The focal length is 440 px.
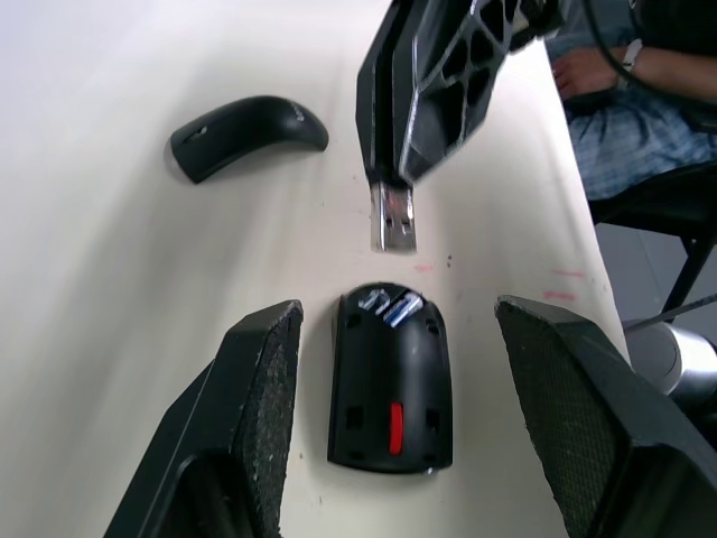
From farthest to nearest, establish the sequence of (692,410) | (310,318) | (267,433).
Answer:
(692,410)
(310,318)
(267,433)

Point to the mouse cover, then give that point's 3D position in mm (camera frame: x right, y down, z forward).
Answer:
[249,135], at (-74, -90, 299)

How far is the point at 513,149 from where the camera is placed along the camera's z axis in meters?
0.35

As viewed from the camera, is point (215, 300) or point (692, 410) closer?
point (215, 300)

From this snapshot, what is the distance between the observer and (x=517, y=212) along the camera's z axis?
30.6cm

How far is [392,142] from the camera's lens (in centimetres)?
9.6

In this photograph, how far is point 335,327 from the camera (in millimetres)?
237

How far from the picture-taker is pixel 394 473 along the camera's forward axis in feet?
0.62

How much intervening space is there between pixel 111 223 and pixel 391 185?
23.7cm

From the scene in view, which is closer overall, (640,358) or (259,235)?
(259,235)

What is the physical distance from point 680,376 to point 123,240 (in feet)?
1.39

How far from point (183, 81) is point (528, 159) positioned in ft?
0.94

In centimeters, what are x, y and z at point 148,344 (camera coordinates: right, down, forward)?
(-10.7, 3.9, 22.5)

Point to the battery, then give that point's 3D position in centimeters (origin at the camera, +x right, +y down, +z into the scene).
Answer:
(401,311), at (2.2, 2.2, 22.5)

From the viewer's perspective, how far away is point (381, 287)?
9.45 inches

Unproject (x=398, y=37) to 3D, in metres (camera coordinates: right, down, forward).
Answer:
(0.009, -0.052, 0.098)

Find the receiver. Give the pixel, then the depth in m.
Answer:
[392,216], 0.092 m

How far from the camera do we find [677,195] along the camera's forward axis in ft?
2.77

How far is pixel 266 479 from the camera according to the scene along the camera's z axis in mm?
66

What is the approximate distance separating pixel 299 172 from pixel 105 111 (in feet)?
0.53
